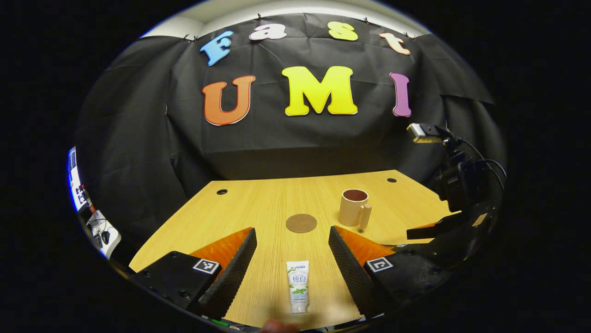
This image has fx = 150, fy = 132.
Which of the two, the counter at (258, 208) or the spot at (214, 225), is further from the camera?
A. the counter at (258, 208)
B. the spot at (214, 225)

A

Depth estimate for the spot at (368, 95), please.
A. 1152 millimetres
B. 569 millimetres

B

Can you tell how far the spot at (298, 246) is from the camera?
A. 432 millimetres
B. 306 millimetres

B

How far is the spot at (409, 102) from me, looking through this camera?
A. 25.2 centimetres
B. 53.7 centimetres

B

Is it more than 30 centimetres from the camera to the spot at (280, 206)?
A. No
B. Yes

B

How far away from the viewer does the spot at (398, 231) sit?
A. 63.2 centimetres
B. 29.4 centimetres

B

